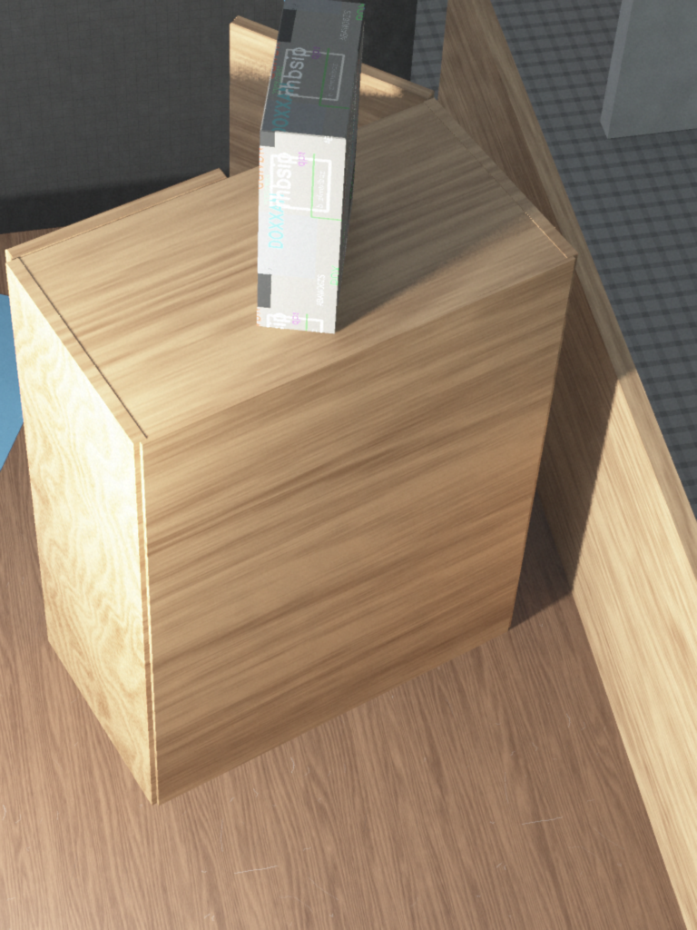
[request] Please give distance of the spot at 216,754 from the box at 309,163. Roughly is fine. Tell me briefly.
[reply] Straight line: 0.7 m.
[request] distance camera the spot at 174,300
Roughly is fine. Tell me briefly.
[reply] About 1.7 m from the camera.
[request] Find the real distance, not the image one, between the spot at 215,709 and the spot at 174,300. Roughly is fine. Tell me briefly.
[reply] The distance is about 0.4 m.
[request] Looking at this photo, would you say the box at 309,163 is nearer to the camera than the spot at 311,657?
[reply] Yes
